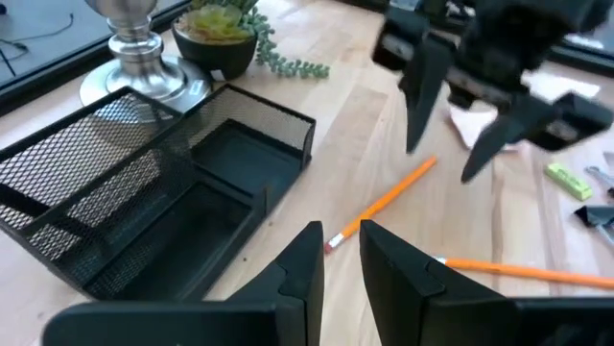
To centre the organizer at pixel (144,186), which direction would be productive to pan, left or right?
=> left
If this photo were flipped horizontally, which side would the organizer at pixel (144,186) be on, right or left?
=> right
